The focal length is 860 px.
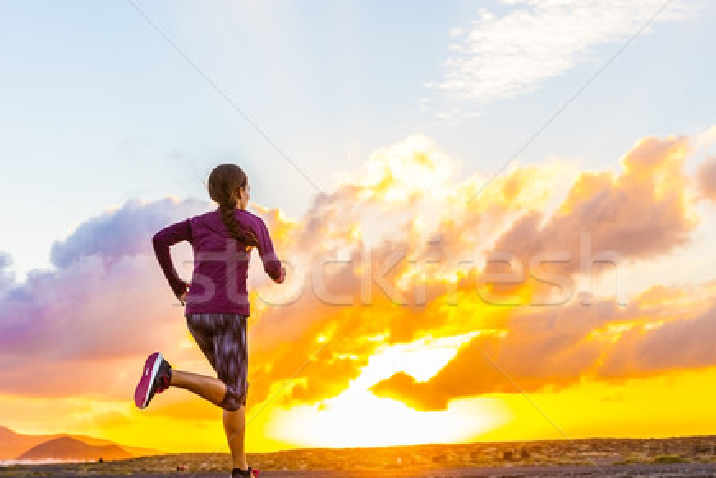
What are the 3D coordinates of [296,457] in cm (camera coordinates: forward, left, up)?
(2385, 172, -609)

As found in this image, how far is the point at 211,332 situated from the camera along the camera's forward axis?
7046 mm

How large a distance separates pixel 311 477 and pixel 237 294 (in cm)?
772

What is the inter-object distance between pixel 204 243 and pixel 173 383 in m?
1.15

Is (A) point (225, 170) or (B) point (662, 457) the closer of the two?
(A) point (225, 170)

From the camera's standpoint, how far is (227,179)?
23.3 feet

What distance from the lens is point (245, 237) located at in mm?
7030

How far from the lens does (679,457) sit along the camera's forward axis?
739 inches

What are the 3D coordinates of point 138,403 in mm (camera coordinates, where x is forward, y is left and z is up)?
(6580, 1665, -1251)

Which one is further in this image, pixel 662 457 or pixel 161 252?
pixel 662 457

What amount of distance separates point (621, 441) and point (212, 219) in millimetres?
22695

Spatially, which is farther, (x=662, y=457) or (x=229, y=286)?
(x=662, y=457)

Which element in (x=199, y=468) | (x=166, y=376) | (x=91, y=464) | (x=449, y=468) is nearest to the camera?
(x=166, y=376)

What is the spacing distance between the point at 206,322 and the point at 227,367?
406mm

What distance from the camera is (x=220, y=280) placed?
698 cm

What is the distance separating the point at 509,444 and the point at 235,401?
71.4ft

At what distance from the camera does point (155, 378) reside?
21.6 feet

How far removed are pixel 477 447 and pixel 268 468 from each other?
319 inches

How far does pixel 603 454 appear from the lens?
2260 centimetres

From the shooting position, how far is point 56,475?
16858 mm

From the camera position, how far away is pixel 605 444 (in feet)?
84.9

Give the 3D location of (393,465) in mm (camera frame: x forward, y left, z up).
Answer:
(18299, -758, -4876)

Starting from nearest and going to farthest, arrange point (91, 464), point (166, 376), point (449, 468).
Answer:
point (166, 376)
point (449, 468)
point (91, 464)
